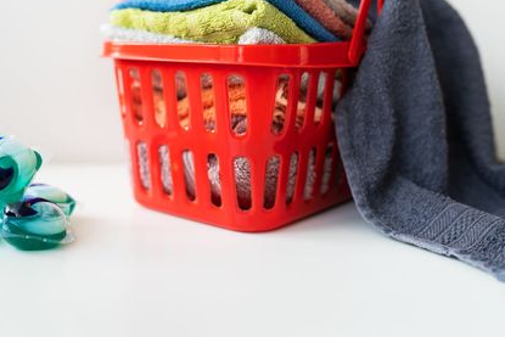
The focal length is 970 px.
Query: Now find how far the green towel near [213, 21] is from the gel capsule near [33, 224].
Result: 17.2 cm
Query: Now find how far the surface at [168, 7] is from the surface at [168, 153].
Result: 10.3 cm
Query: Now find how far the surface at [234, 236] is from the surface at [168, 271].
Result: 7.7 cm
Query: Depth to the gel capsule near [33, 224], please.
Result: 60.8 cm
Query: The surface at [168, 153]: less than 40 cm from camera?
Result: no
Query: Tell me how far into the scene the green towel near [213, 21] sits, measured from the camera.
Result: 62.4 cm
